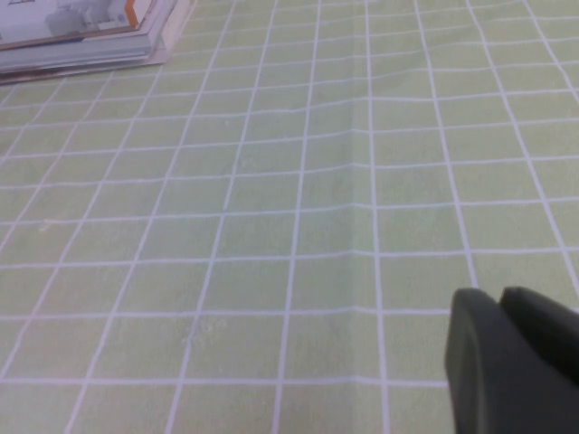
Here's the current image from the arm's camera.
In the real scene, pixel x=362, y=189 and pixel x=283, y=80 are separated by 0.16 m, point to point.
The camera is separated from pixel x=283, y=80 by 0.46 m.
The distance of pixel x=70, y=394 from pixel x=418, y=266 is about 0.19 m.
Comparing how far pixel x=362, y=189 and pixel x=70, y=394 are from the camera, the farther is pixel x=362, y=189.
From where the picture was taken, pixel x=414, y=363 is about 0.25 m away.
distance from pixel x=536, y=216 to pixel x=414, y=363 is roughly 0.12 m
